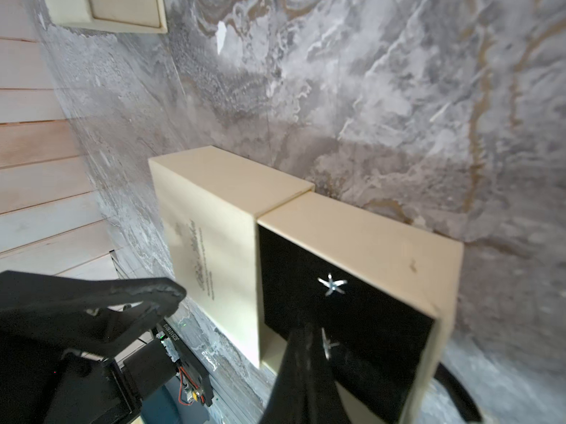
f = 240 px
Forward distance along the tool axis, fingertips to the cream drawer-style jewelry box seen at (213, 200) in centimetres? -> 2 cm
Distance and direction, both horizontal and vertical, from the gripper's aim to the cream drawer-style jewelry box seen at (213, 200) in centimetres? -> left by 4 cm / up by 5 cm
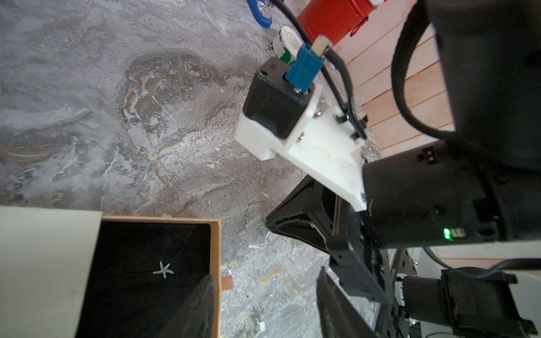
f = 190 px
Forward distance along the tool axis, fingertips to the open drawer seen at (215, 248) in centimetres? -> 4 cm
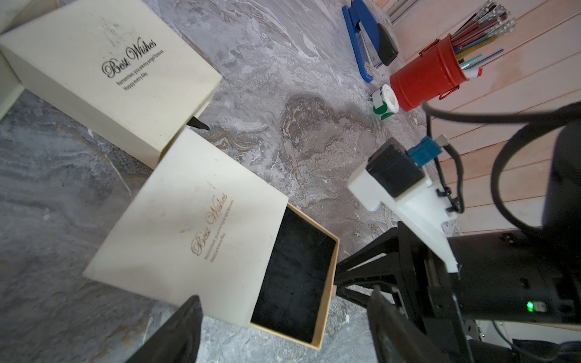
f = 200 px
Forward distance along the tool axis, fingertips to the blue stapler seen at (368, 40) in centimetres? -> 38 cm
